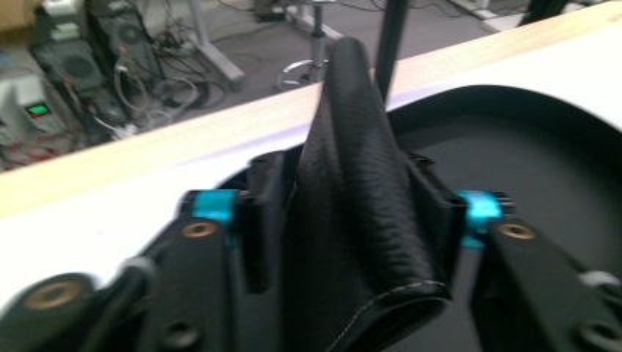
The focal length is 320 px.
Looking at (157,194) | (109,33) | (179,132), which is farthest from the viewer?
(109,33)

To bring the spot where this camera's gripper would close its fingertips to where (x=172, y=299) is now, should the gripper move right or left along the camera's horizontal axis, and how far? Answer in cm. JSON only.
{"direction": "left", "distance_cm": 3.4}

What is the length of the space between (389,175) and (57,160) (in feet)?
0.923

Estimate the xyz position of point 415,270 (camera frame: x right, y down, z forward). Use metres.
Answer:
(0.024, 0.021, 0.072)

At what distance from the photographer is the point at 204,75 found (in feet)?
4.745

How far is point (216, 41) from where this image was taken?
65.50 inches

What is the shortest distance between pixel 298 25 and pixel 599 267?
1.848 metres

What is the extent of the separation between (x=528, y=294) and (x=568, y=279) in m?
0.011

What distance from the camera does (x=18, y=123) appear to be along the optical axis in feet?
3.724

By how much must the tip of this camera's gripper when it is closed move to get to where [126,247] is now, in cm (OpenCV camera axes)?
(-11.9, 3.5, 7.4)

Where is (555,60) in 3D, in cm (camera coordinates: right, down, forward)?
(25.2, -11.9, 32.6)

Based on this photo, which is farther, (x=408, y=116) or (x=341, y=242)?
(x=408, y=116)

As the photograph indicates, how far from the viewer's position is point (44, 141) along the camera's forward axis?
46.73 inches

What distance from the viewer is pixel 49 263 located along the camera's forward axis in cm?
18.1

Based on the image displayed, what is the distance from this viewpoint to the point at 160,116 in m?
1.260

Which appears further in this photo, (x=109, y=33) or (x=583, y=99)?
(x=109, y=33)

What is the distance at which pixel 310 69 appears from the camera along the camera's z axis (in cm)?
123.8

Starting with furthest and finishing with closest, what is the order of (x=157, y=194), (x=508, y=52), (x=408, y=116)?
1. (x=508, y=52)
2. (x=408, y=116)
3. (x=157, y=194)

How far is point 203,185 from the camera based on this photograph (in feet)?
0.719

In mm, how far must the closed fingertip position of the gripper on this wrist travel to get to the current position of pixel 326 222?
21

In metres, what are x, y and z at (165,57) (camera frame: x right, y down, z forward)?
(-0.713, -0.577, 1.545)

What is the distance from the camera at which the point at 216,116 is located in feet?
0.961

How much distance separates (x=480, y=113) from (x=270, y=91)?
3.913 feet

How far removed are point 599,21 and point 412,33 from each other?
148.7 cm

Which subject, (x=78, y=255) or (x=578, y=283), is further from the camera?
(x=78, y=255)

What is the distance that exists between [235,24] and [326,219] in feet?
6.460

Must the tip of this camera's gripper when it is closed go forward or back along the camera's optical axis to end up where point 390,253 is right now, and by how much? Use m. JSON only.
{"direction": "back", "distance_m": 0.038}
